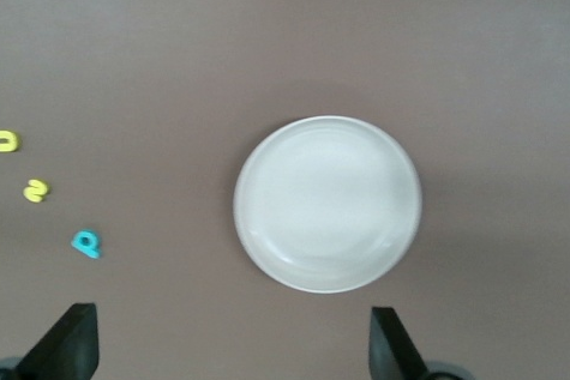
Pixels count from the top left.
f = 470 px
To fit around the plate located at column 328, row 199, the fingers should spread 20.1 centimeters.
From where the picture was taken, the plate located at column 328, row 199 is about 51.7 centimeters away.
